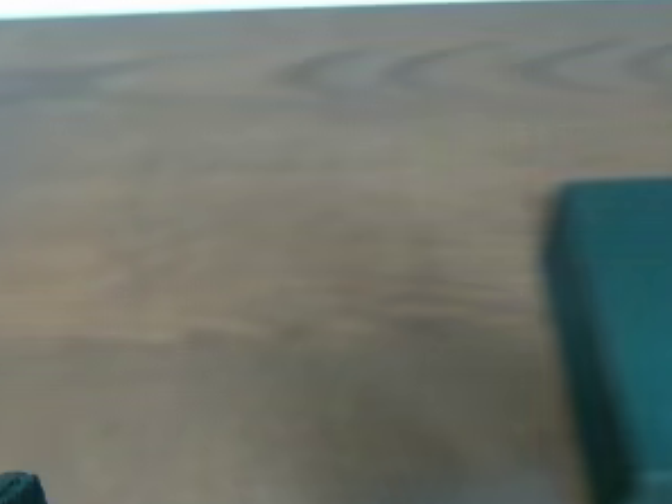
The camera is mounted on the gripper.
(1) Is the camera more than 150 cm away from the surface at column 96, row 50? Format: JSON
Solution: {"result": false}
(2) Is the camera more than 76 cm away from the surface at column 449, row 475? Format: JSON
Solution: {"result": false}
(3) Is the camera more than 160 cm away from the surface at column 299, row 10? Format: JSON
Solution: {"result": false}
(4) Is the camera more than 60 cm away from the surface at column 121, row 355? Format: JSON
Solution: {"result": false}
